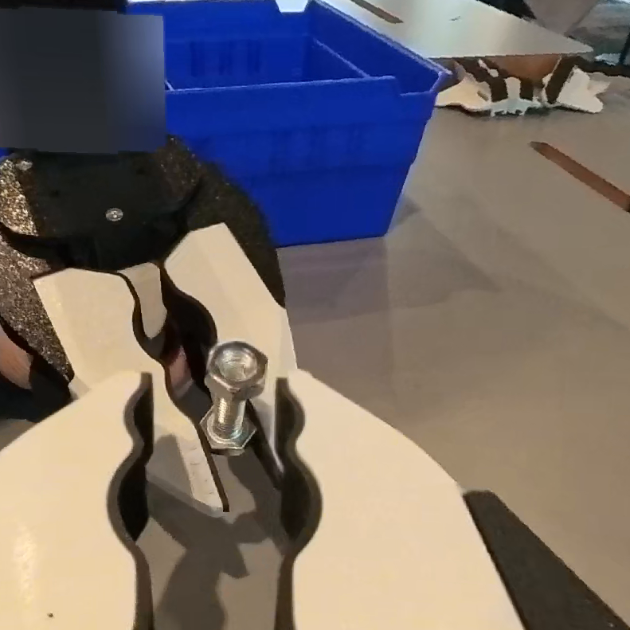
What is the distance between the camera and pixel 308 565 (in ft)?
0.251

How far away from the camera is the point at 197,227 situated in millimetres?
219

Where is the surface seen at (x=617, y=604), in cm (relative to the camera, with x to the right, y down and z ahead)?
(10.8, 10.8, 23.8)

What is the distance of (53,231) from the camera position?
0.668ft

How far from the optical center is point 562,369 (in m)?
0.358

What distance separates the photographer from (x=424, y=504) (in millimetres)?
90

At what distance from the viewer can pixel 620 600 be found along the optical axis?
0.786ft

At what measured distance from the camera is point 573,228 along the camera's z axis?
0.504 metres

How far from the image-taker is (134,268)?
224mm

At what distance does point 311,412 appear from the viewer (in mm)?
110
